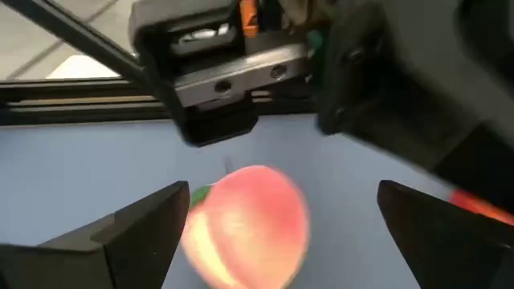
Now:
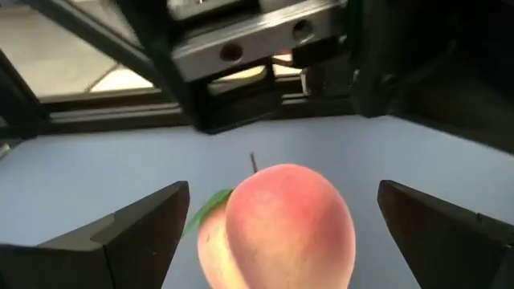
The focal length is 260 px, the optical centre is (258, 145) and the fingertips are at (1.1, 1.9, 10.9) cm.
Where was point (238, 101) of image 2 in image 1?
[223, 118]
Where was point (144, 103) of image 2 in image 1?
[112, 95]
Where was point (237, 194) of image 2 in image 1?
[217, 192]
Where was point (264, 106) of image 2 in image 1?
[244, 122]
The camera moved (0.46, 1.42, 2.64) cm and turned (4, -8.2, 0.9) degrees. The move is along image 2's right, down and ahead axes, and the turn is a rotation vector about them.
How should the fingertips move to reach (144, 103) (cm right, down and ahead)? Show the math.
In image 1: (112, 95)
Lens distortion: small
With the camera's turn undone = (112, 95) rotated by (-4, 8.2, -0.9) degrees = (158, 118)
Parallax in y = 118 − 103 = 15 px
Pixels from centre = 118 − 145 = -27 px
Depth = (focal length × move down − pixels from centre × move ahead) ÷ parallax = (260 × 1.42 − (-27) × 2.64) ÷ 15 = (369.2 − (-71.28)) ÷ 15 = 440.48 ÷ 15 = 29.4 cm
Right of the camera = (x − centre x) × depth ÷ focal length = (144 − 258) × 29.4 ÷ 260 = -12.9 cm
Down from the camera = (y − centre y) × depth ÷ focal length = (103 − 145) × 29.4 ÷ 260 = -4.7 cm
Offset = (right, down, depth) − fingertips = (-12.9, -4.7, 29.4) − (1.1, 1.9, 10.9) = (-14.0, -6.6, 18.5) cm
Between the fingers? no
